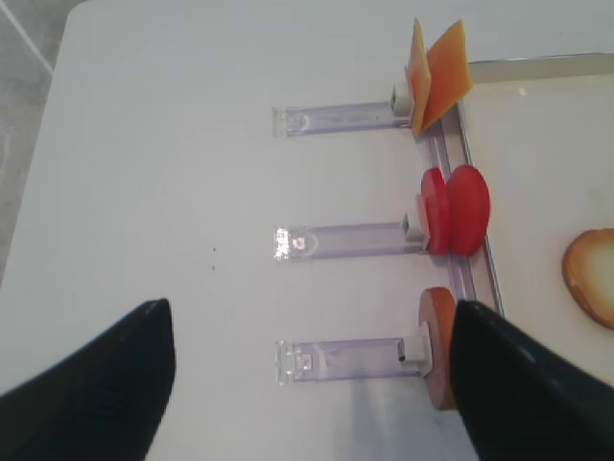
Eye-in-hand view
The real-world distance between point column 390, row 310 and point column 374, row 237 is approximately 0.073 meters.
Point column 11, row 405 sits 0.072 meters from the camera.
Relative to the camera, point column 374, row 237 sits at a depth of 0.467 meters.
